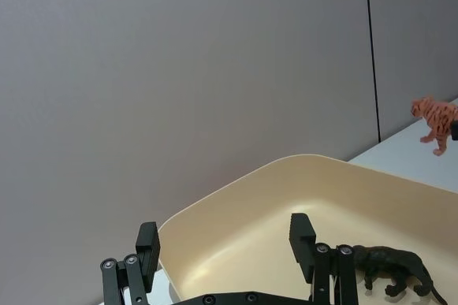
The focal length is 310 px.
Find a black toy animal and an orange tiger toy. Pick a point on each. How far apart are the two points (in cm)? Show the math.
Black toy animal: at (401, 264), depth ~ 28.5 cm
Orange tiger toy: at (440, 113), depth ~ 30.9 cm
Gap across the image ~ 15.3 cm
Depth gap = 30.9 - 28.5 = 2.4 cm
Distance = sqrt(gap across the image**2 + depth gap**2) = sqrt(15.3**2 + 2.4**2) = 15.5 cm
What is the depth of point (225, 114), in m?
0.41
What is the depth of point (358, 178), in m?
0.36
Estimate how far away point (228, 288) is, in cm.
35.1
